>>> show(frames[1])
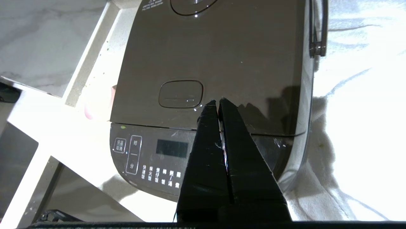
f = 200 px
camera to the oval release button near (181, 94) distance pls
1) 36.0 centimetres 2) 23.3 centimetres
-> 2) 23.3 centimetres
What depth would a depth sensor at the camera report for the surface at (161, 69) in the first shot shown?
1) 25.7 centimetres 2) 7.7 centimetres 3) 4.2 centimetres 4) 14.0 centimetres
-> 1) 25.7 centimetres
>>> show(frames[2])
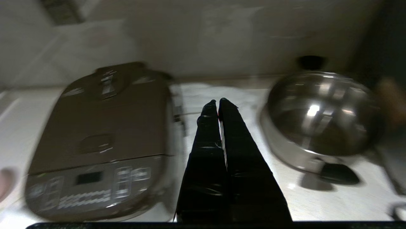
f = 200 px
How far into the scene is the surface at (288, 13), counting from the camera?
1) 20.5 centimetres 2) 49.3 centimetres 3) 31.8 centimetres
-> 2) 49.3 centimetres
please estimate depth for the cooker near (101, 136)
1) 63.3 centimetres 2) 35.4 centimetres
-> 2) 35.4 centimetres
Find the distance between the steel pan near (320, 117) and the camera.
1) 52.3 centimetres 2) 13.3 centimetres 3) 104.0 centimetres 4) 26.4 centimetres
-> 1) 52.3 centimetres
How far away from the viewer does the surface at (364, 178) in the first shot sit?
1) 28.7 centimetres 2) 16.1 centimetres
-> 1) 28.7 centimetres
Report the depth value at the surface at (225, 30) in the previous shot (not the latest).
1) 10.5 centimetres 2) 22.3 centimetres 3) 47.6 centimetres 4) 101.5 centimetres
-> 2) 22.3 centimetres
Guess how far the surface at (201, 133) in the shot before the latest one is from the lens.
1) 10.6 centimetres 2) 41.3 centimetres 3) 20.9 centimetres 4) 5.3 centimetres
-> 1) 10.6 centimetres
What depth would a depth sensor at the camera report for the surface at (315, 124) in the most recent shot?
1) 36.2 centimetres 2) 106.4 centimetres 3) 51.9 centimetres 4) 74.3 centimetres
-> 3) 51.9 centimetres
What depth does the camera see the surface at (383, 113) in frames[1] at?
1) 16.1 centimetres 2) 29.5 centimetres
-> 2) 29.5 centimetres
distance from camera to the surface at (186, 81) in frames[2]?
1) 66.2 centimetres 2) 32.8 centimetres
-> 1) 66.2 centimetres
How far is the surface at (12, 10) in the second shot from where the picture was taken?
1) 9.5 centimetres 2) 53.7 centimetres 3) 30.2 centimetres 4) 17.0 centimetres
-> 2) 53.7 centimetres
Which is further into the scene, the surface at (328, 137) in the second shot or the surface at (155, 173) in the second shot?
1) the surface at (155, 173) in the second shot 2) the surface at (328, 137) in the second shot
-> 2) the surface at (328, 137) in the second shot
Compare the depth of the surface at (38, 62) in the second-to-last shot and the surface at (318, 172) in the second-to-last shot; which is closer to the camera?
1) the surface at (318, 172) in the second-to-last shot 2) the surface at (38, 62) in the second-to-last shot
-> 1) the surface at (318, 172) in the second-to-last shot
